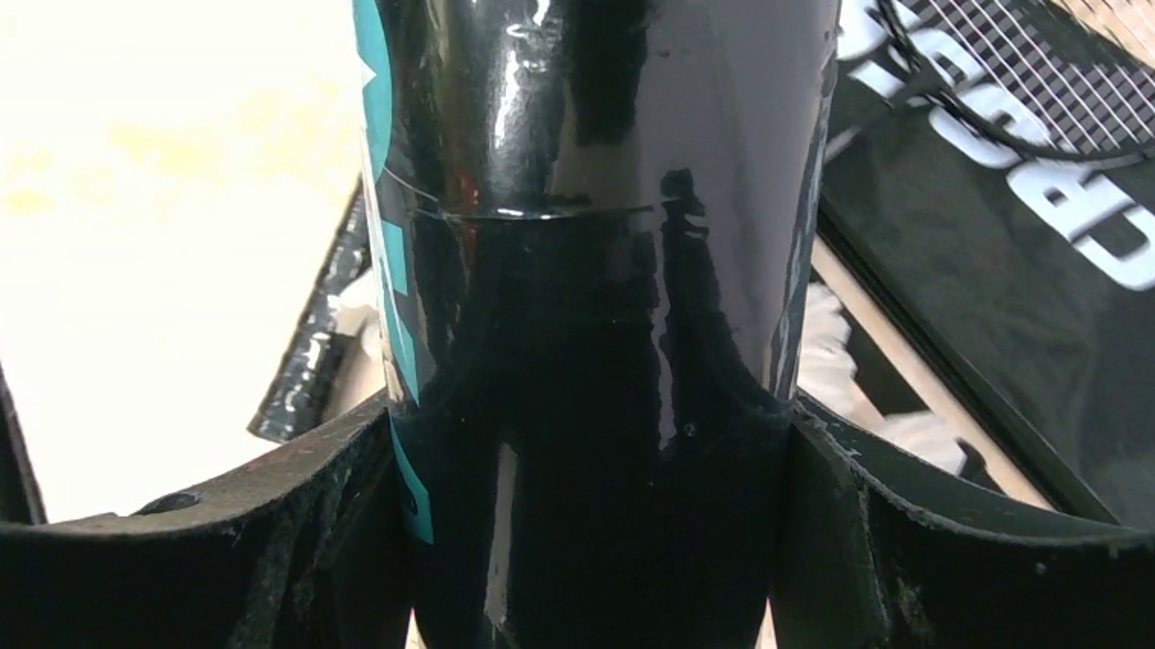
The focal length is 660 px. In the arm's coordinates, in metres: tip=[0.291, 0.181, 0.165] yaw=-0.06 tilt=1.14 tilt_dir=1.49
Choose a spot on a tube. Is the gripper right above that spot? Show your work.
Tube: at (598, 51)
Where the gripper would land: (597, 378)
Offset right in the image: about -0.005 m
Offset up in the image: about 0.018 m
Image right, in the arm's axes = (cos(yaw), sin(yaw)) = (cos(-0.06), sin(-0.06)) = (0.998, -0.060)
Image up, in the arm's axes = (-sin(yaw), cos(yaw)) = (0.060, 0.998)
Move = offset right * image right + offset up * image up = -0.005 * (0.998, -0.060) + 0.018 * (0.060, 0.998) = (-0.004, 0.018) m
Target = tip + move = (0.291, 0.181) + (-0.004, 0.018) = (0.287, 0.199) m
Distance to move = sqrt((-0.004)^2 + 0.018^2) = 0.018 m
Lined up (within 0.02 m)? 0.018 < 0.02, so yes
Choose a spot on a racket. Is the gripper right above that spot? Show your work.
Racket: at (1096, 15)
Where the gripper would land: (597, 378)
Offset right in the image: about 0.255 m
Offset up in the image: about 0.203 m
Image right, in the arm's axes = (cos(yaw), sin(yaw)) = (cos(-0.06), sin(-0.06)) = (0.998, -0.060)
Image up, in the arm's axes = (-sin(yaw), cos(yaw)) = (0.060, 0.998)
Move = offset right * image right + offset up * image up = 0.255 * (0.998, -0.060) + 0.203 * (0.060, 0.998) = (0.267, 0.187) m
Target = tip + move = (0.291, 0.181) + (0.267, 0.187) = (0.558, 0.368) m
Distance to move = sqrt(0.267^2 + 0.187^2) = 0.326 m
Lined up (within 0.02 m)? 0.326 >= 0.02, so no
